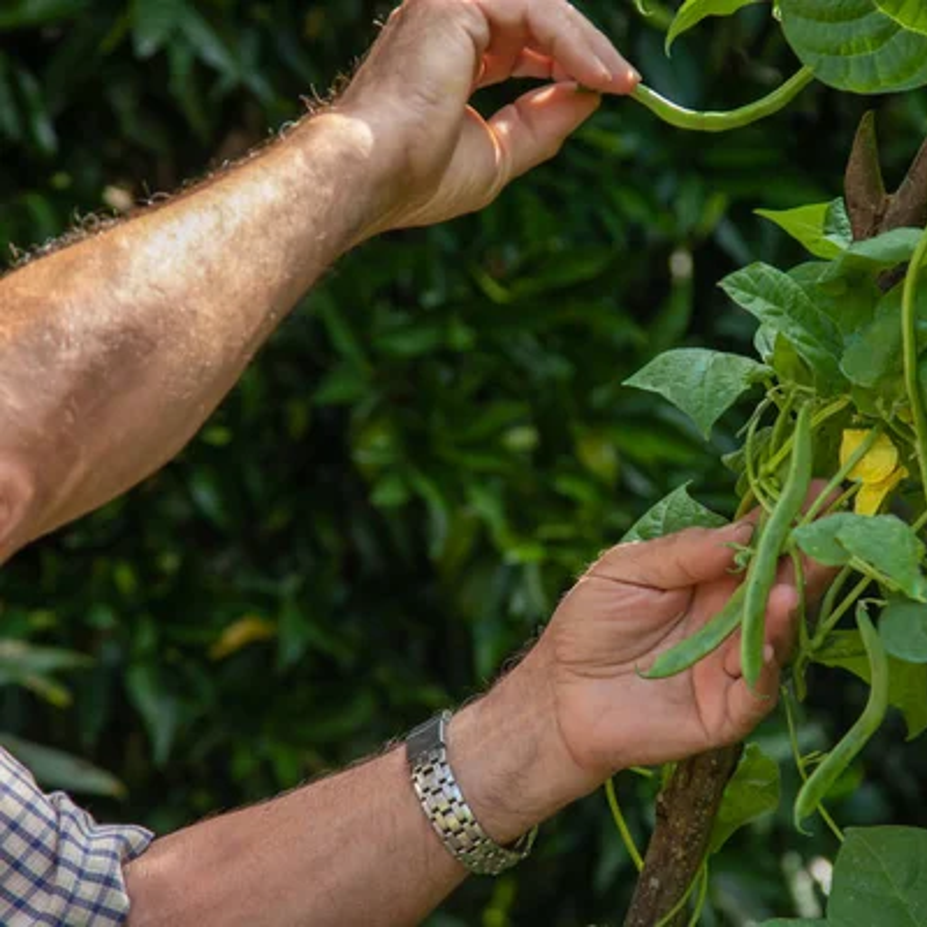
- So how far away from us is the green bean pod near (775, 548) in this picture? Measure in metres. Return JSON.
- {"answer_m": 1.39}
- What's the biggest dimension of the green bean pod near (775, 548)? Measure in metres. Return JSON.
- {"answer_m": 0.13}
